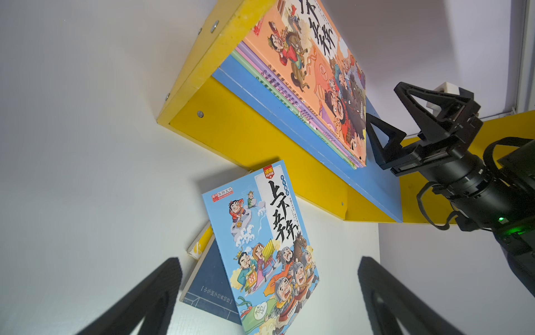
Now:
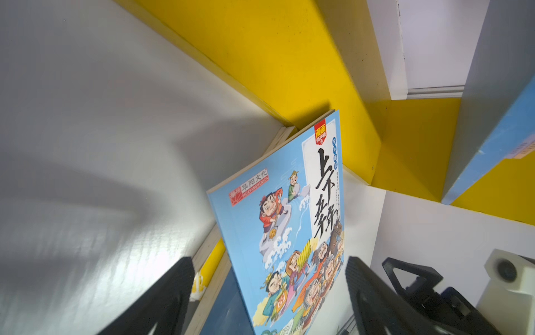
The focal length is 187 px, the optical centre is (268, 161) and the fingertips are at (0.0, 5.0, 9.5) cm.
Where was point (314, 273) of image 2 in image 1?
[282, 270]
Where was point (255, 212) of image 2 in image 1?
[226, 209]
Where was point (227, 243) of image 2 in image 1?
[211, 221]
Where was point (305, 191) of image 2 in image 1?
[261, 204]
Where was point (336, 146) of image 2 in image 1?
[285, 181]
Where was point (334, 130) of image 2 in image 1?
[281, 171]
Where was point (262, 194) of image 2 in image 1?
[230, 199]
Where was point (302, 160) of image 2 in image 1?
[256, 185]
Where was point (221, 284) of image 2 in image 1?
[208, 249]
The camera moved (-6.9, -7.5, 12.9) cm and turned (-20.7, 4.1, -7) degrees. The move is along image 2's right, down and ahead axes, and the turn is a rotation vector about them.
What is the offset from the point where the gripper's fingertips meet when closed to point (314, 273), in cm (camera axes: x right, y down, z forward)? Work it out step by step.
In image 1: (282, 270)
Lens distortion: small
Corrected for the turn = (282, 270) rotated by (20.7, -4.1, 7) degrees = (260, 192)
Disparity in y = 192 - 273 = -81 px
Pixels from centre = 192 - 161 = 31 px
Depth = (focal length * move down - pixels from centre * move ahead) / disparity = (187 * (-7.5) - 31 * 12.9) / (-81) = (-1402.5 - 399.9) / (-81) = -1802.4 / (-81) = 22.3 cm
Right of the camera ≈ 5.5 cm
Down from the camera ≈ 12.6 cm
Offset = (right, down, depth) - fingertips = (5.5, 12.6, 22.3) - (0.0, 5.0, 9.5) = (5.5, 7.6, 12.8) cm
Between the fingers? no
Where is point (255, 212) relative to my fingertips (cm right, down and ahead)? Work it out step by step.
In image 1: (226, 209)
Lens distortion: small
Corrected for the turn = (226, 209) rotated by (20.7, -4.1, 7) degrees = (211, 134)
Disparity in y = 134 - 212 = -78 px
Pixels from centre = 134 - 161 = -27 px
Depth = (focal length * move down - pixels from centre * move ahead) / disparity = (187 * (-7.5) - (-27) * 12.9) / (-78) = (-1402.5 - (-348.3)) / (-78) = -1054.2 / (-78) = 13.5 cm
Right of the camera ≈ -1.0 cm
Down from the camera ≈ 3.5 cm
Offset = (right, down, depth) - fingertips = (-1.0, 3.5, 13.5) - (0.0, 5.0, 9.5) = (-1.0, -1.5, 4.0) cm
Between the fingers? no
